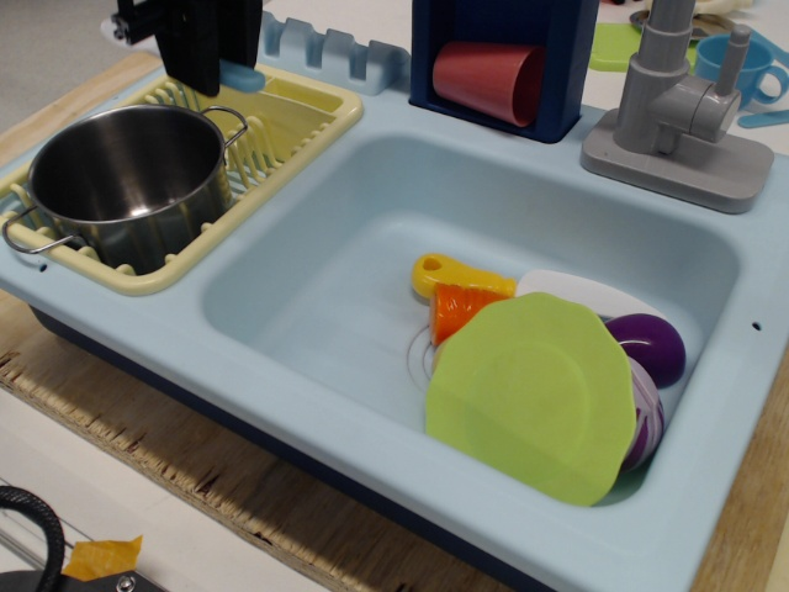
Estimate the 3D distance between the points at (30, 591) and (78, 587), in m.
0.016
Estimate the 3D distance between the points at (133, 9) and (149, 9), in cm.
0.9
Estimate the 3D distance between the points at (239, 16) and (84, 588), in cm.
24.6
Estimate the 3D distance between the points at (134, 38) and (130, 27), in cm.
0.4
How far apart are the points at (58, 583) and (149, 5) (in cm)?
22.1
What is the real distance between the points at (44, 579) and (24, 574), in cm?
0.8
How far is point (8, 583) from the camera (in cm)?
25.3
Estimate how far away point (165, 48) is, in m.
0.338
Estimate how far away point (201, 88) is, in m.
0.340
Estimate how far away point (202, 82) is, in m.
0.337
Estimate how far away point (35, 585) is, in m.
0.253
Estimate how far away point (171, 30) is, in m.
0.320
